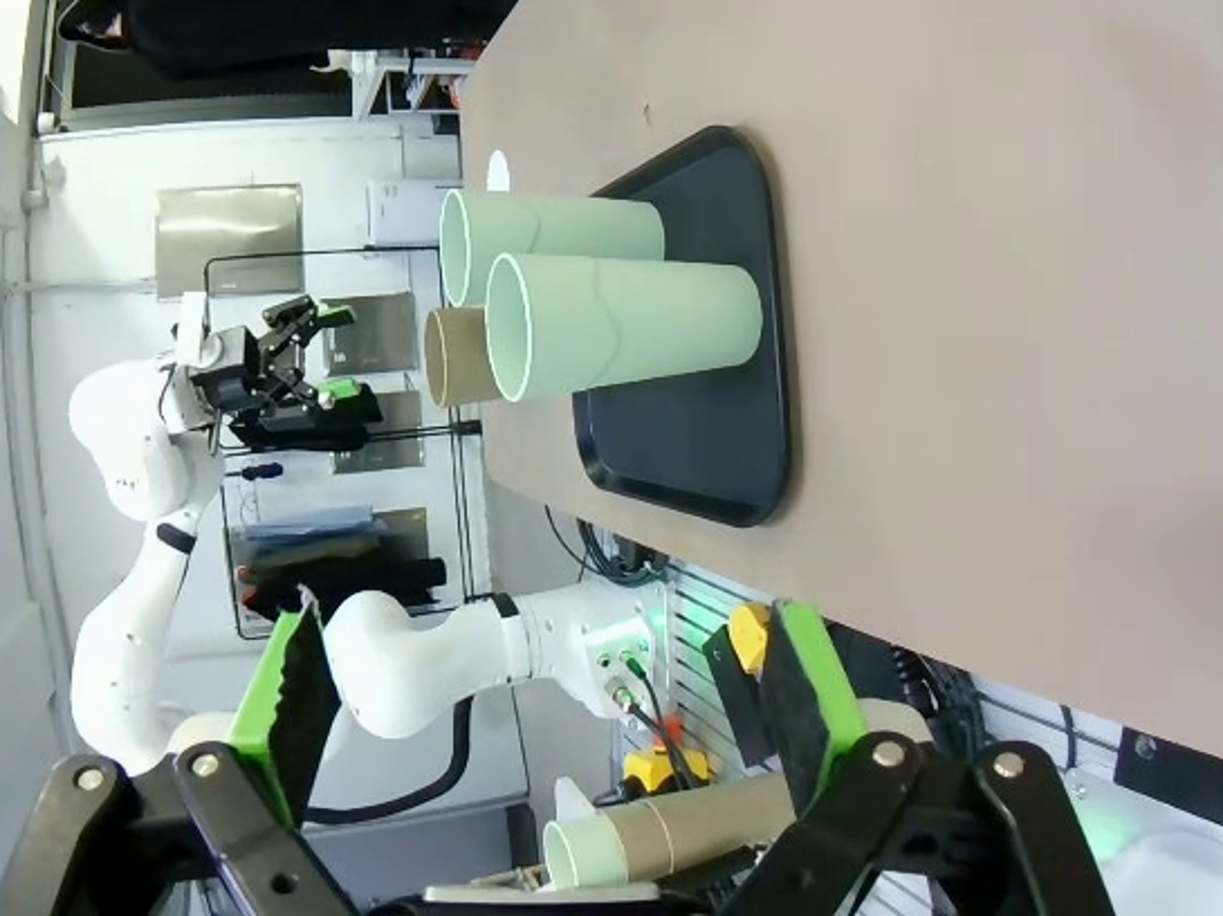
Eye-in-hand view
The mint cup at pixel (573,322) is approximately 71 mm in width.
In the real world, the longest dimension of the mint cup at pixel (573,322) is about 171 mm.
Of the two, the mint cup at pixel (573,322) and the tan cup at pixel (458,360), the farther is the tan cup.
